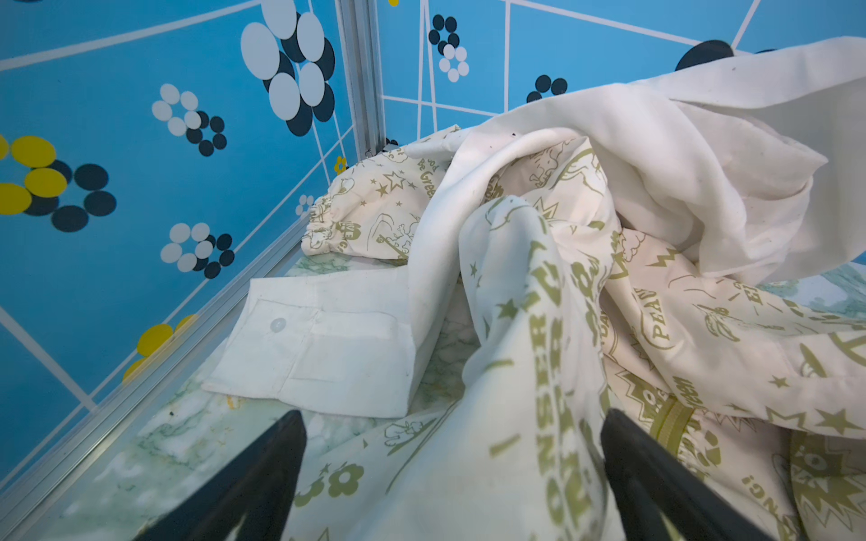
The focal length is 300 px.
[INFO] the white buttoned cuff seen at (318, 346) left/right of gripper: Left
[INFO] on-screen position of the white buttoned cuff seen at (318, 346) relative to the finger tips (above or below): Above
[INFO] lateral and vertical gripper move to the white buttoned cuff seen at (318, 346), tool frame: 10.0 centimetres left, then 8.3 centimetres down
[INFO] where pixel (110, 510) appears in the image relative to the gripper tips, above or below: Below
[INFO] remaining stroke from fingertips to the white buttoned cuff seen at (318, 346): 12.9 centimetres
